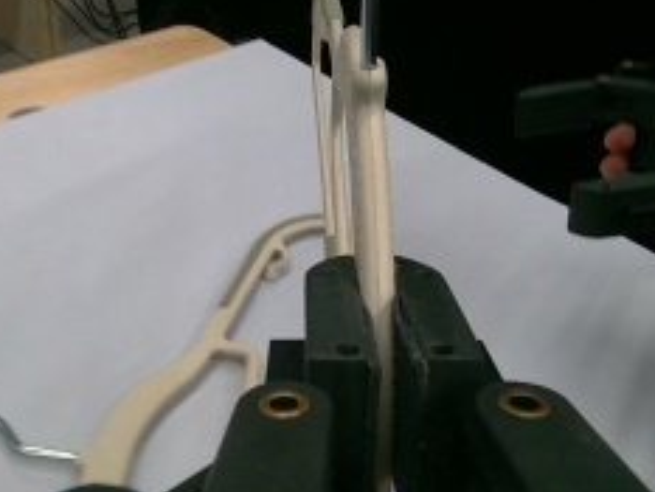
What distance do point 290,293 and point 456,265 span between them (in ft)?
0.414

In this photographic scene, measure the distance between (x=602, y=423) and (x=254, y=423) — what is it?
0.342 metres

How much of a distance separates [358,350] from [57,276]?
315 mm

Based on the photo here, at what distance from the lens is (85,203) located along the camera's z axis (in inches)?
15.86

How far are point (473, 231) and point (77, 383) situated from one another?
0.300 metres

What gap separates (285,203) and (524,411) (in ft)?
1.258

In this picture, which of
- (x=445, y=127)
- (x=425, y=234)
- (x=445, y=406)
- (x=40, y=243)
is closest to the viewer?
(x=445, y=406)

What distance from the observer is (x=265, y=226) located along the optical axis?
42.3 cm

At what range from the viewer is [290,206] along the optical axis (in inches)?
17.49

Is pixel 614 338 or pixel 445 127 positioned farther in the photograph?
pixel 445 127

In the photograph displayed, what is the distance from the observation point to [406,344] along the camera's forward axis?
0.085 meters

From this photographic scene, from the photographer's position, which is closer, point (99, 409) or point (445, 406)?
point (445, 406)

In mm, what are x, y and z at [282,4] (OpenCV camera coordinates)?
(-100, -530, 1357)

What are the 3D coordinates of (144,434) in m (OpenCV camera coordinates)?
(-0.089, 0.091, 0.288)

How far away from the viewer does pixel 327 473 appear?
60 millimetres

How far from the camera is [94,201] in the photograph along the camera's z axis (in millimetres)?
406

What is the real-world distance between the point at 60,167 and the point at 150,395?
0.669 ft

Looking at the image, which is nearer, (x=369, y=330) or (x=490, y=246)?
(x=369, y=330)

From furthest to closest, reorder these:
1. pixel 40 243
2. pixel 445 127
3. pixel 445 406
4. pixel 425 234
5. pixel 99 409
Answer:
pixel 445 127
pixel 425 234
pixel 40 243
pixel 99 409
pixel 445 406

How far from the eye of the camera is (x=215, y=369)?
326mm

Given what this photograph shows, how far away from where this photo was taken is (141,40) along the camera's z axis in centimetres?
63.3

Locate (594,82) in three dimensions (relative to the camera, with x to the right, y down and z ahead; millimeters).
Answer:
(134, -81, 313)

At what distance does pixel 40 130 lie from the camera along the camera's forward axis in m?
0.450
